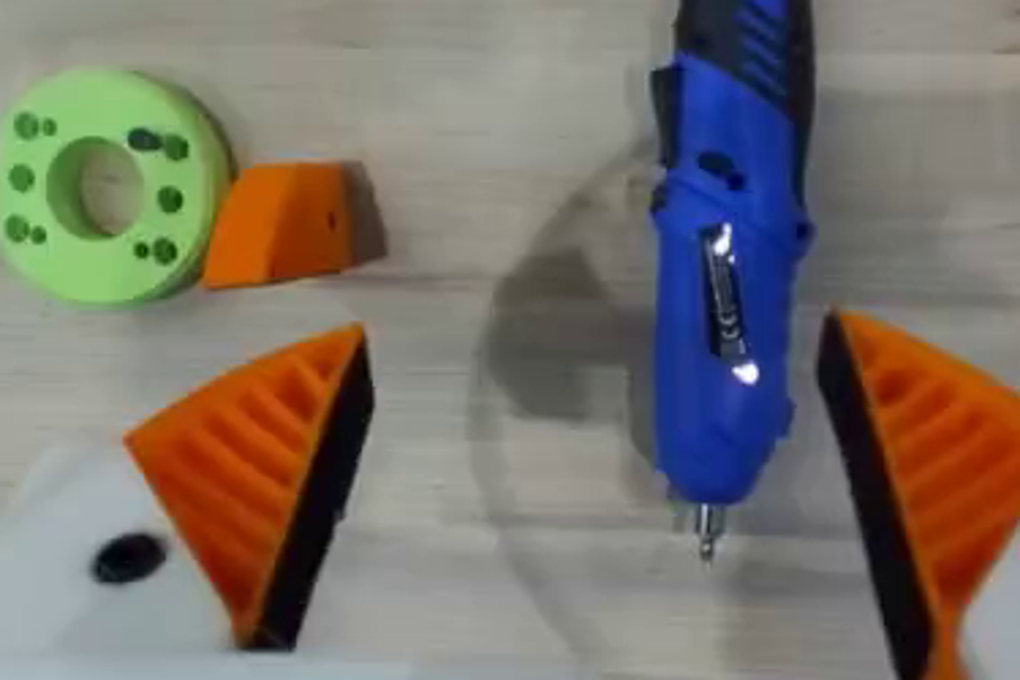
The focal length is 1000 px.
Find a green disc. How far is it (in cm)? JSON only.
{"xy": [88, 110], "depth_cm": 36.3}
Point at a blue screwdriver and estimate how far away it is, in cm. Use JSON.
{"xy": [735, 82], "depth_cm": 32.5}
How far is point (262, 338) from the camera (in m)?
0.384
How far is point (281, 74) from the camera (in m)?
0.376
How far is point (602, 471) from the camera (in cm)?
37.8
